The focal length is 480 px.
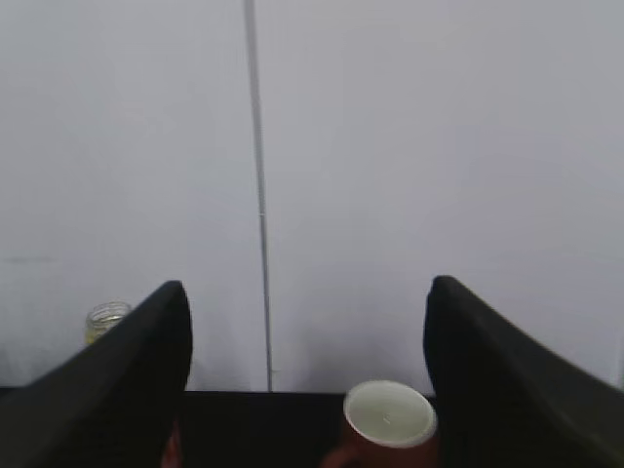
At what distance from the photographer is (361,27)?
1.453ft

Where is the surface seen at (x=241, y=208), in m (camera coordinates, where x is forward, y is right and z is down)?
(0.506, -0.077, -0.009)

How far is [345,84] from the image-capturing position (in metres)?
0.459

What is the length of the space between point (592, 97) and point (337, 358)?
37.6 centimetres

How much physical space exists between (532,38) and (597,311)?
29.4 cm

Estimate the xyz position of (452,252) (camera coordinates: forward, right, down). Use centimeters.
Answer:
(50.6, 14.6, 3.8)

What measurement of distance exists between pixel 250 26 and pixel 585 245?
15.72 inches

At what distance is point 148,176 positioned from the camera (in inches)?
19.78

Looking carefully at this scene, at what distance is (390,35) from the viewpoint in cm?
44.4

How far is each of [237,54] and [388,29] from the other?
0.143 metres

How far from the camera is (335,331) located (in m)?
0.545

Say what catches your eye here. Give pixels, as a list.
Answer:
- red mug [390, 422]

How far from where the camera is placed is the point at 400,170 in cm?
48.2

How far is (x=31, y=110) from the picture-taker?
48.7cm

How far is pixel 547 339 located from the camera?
1.742ft
